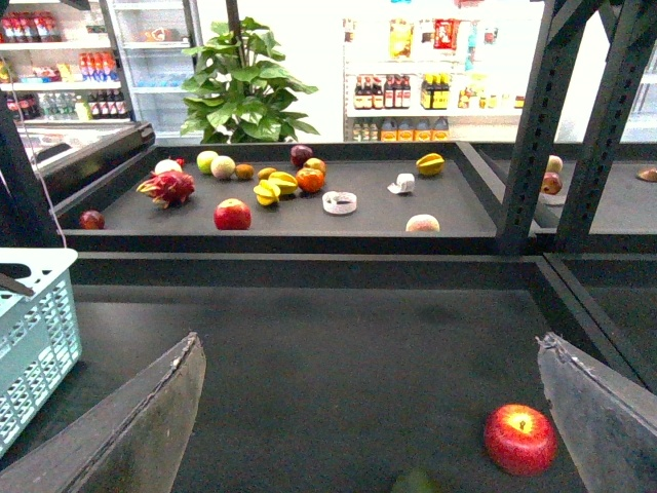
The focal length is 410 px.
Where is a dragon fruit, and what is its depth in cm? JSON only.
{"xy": [168, 188], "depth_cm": 113.4}
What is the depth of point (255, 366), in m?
0.652
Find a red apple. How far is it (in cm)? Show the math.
Pixel: (232, 215)
Opposite edges: (214, 214), (250, 214)
Size in pixels = 250 - 214 = 36 px
Physical size ≈ 9.0 cm
Distance from the camera = focal length · physical size / size in pixels = 410 · 9.0 / 36 = 102.5 cm
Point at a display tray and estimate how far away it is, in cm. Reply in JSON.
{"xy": [463, 211], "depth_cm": 112.8}
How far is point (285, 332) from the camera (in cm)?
71.9
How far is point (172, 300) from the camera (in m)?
0.800
